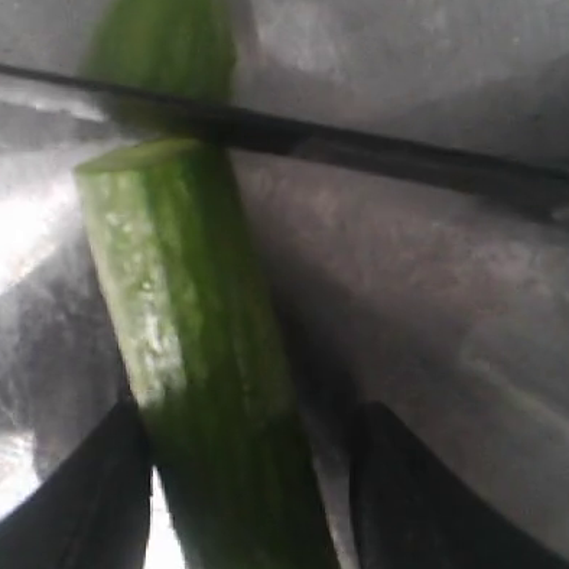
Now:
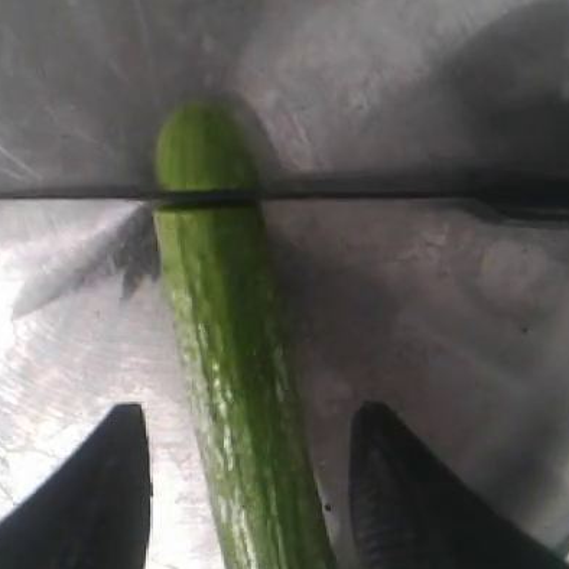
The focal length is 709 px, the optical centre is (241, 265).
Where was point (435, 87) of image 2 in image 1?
[547, 18]
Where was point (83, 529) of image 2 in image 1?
on the gripper
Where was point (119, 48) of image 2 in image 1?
out of view
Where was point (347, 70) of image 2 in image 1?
out of view
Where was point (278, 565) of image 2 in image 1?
out of view
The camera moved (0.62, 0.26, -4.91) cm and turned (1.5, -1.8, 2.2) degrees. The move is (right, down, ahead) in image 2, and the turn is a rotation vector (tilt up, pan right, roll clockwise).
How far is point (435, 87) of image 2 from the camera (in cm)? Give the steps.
In image 1: (547, 18)
Lens distortion: small
Corrected for the turn = (547, 18) rotated by (-1.5, 1.8, -2.2) degrees = (561, 23)
Disparity in x = 561 - 435 = 126 px
Pixels from centre = 561 - 241 = 320 px
Depth = (focal length · move right - pixels from centre · move ahead) / disparity = (709 · 0.62 - 320 · (-4.91)) / 126 = (439.58 - (-1571.2)) / 126 = 2010.78 / 126 = 16.0 cm
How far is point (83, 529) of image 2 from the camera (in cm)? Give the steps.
In image 1: it moves with the camera, so can't triangulate
Depth ≈ 7.9 cm
